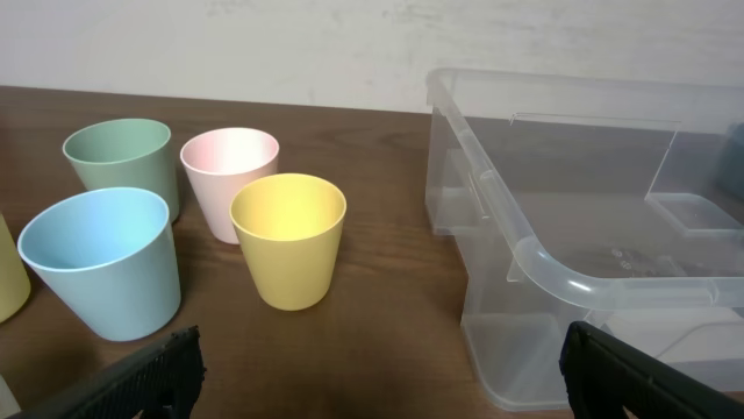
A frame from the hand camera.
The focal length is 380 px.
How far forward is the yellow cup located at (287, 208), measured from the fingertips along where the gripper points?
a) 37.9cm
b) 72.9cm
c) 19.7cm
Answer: c
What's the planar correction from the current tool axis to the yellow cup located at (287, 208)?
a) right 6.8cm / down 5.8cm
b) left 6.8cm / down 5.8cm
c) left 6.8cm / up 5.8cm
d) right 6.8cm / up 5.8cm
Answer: b
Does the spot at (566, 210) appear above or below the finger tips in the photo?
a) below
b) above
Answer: b
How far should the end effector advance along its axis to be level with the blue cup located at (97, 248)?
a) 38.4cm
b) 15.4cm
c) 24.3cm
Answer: b
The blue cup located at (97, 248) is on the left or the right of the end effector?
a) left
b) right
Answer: a
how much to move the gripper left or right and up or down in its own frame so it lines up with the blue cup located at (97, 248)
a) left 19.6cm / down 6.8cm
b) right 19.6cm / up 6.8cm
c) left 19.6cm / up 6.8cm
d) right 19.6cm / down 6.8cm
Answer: a
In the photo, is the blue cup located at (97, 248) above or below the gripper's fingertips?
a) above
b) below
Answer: a
